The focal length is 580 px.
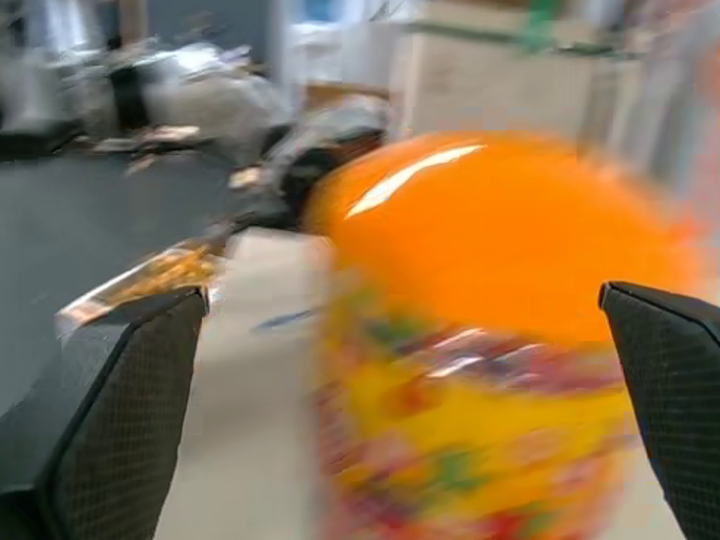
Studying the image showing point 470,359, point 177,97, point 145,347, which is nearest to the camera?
point 145,347

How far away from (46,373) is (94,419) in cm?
1.1

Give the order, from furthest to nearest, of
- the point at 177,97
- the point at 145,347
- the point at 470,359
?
the point at 177,97 > the point at 470,359 > the point at 145,347

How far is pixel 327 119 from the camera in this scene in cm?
43.7

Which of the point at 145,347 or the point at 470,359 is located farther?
the point at 470,359

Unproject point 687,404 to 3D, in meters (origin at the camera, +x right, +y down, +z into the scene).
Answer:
(0.044, 0.018, 0.076)

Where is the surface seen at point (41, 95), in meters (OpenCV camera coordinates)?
(-0.201, -0.111, 0.370)

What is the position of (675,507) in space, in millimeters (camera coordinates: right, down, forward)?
(45, 34, 79)

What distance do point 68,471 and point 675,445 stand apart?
0.08 meters

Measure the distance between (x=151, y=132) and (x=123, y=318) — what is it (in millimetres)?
372

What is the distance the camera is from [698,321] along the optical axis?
7.4 centimetres

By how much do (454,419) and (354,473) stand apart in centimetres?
5.6

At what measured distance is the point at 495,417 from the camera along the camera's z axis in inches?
7.19

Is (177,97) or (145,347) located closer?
(145,347)

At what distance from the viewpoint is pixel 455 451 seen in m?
0.19

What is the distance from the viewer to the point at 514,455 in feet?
0.62

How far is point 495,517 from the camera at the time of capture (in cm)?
20.2

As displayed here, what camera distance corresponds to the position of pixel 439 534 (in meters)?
0.21

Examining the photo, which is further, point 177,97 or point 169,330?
point 177,97

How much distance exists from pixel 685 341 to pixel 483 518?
0.15 meters

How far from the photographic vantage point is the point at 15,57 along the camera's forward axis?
0.36m

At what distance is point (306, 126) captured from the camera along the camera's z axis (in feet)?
1.45

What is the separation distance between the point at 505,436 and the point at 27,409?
0.498 ft
